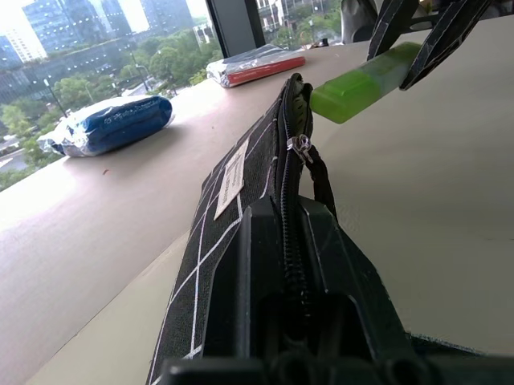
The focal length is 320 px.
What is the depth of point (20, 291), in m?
0.268
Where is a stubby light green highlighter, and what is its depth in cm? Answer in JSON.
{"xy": [348, 94], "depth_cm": 15.2}
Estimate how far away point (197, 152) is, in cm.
40.6
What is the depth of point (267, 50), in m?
0.724
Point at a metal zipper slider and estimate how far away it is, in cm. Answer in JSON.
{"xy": [300, 144], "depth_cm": 10.2}
